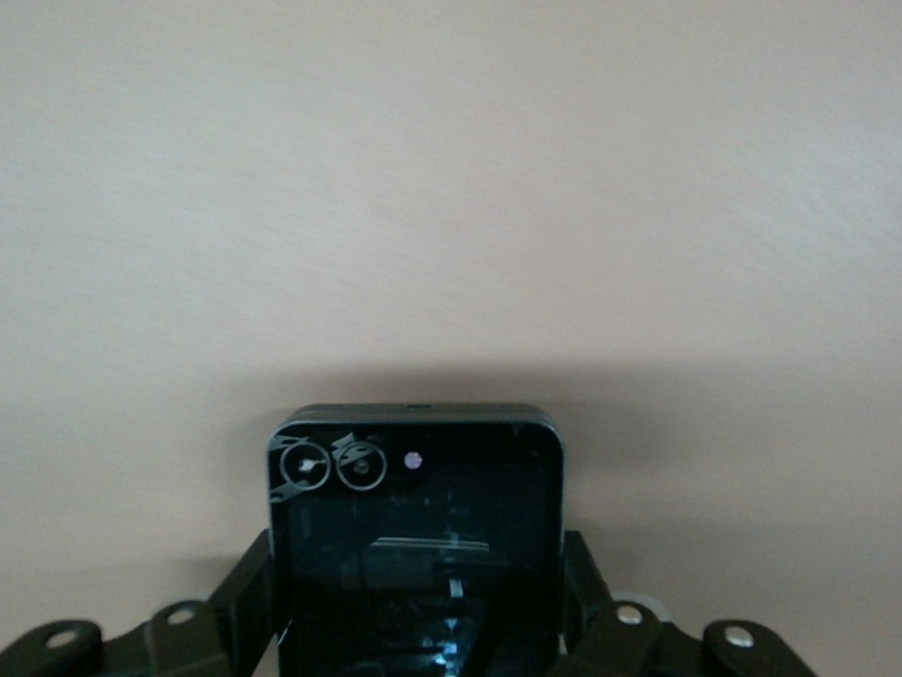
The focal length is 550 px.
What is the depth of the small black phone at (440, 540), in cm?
13.1
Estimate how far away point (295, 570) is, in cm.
13.0
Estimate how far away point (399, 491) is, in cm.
12.9
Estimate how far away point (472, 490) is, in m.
0.13
